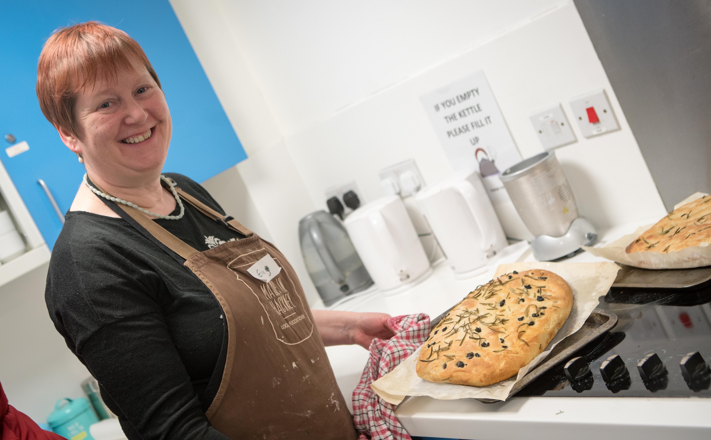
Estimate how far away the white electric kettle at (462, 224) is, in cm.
147.3
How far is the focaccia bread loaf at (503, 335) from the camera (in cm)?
92.7
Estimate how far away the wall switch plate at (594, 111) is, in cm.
131.4
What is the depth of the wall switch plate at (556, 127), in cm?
139.0
